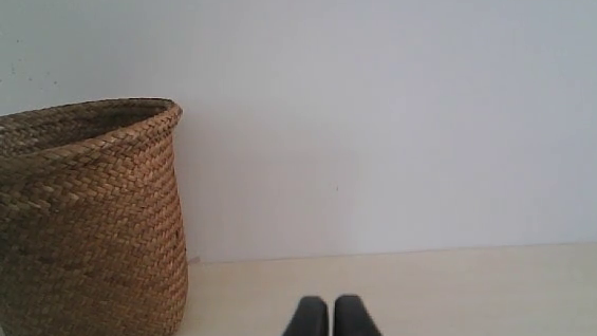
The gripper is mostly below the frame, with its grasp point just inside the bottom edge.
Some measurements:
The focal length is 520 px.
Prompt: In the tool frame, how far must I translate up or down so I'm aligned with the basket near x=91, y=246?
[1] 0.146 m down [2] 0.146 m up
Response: [1] 0.146 m down

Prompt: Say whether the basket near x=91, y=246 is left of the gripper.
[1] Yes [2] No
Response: [1] Yes

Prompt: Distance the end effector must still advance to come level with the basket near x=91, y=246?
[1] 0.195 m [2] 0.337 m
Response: [2] 0.337 m

